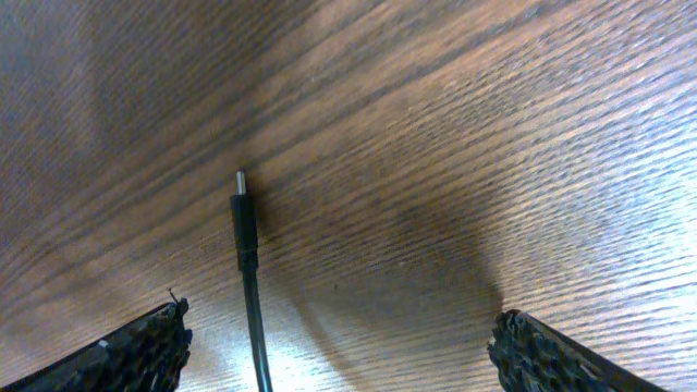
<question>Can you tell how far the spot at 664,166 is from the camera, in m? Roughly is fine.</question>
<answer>0.08m</answer>
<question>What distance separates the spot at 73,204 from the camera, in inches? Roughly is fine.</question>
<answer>6in</answer>
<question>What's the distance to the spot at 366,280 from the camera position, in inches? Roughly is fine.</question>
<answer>5in</answer>
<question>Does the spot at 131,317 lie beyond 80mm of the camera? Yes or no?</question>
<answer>Yes</answer>
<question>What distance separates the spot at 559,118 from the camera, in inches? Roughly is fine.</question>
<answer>3in</answer>
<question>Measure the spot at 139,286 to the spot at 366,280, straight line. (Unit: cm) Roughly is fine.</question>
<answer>11cm</answer>
